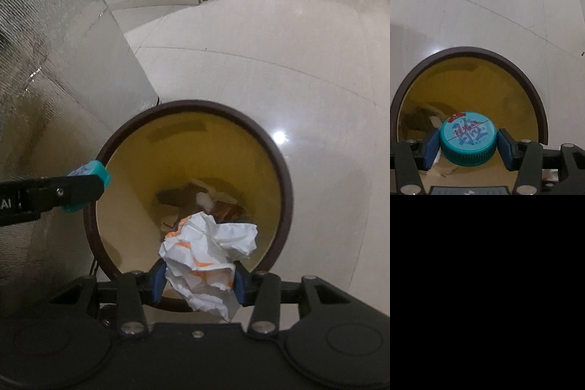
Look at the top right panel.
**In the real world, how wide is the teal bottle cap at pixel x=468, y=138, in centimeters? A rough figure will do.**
4

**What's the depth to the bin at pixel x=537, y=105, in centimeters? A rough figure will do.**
32

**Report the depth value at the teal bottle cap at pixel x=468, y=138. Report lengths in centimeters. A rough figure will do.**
13

